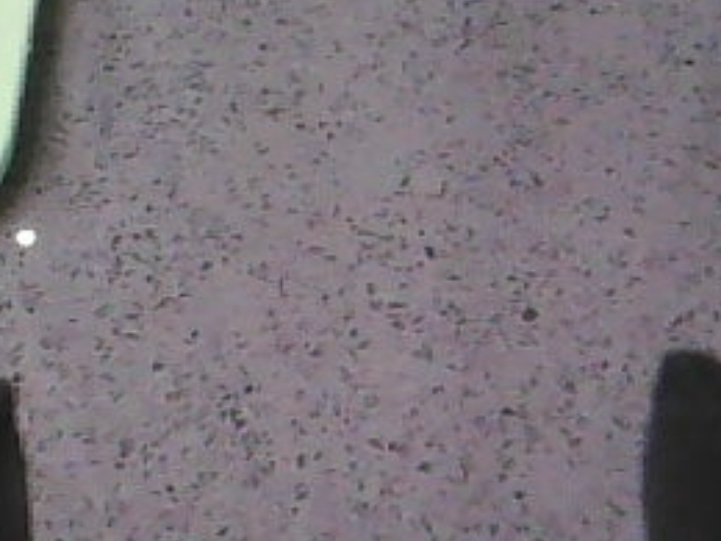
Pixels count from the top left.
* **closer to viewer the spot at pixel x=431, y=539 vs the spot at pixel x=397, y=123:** the spot at pixel x=431, y=539
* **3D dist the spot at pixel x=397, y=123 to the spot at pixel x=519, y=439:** 8.7 cm
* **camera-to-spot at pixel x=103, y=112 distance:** 34.0 cm
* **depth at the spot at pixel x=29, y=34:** 33.9 cm
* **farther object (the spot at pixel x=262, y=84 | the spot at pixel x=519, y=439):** the spot at pixel x=262, y=84
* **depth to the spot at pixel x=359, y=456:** 29.1 cm
